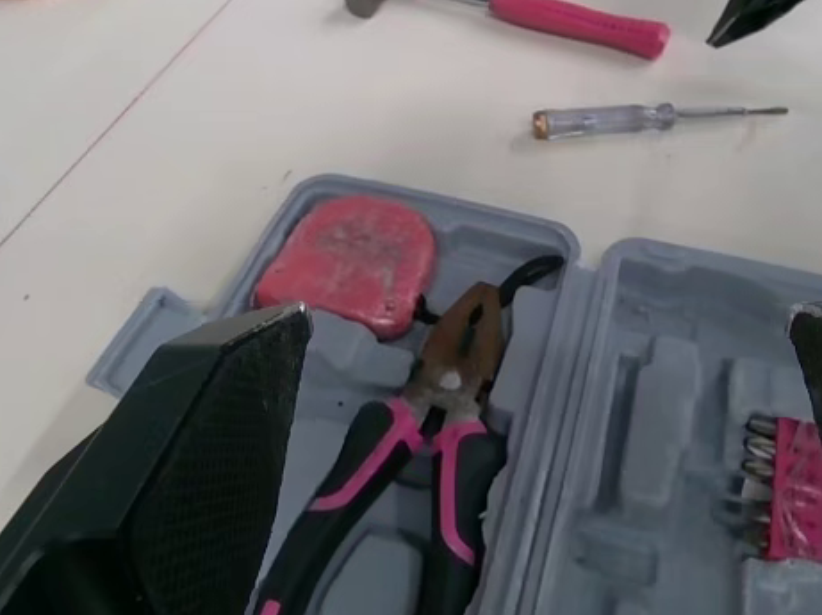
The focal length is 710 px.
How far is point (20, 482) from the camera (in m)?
0.227
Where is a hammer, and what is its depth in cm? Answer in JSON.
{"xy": [523, 15], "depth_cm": 39.5}
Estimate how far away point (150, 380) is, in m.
0.070
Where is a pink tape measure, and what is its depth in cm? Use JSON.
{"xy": [350, 261], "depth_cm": 26.6}
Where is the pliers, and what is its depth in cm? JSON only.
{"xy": [453, 401], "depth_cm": 23.2}
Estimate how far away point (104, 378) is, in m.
0.215
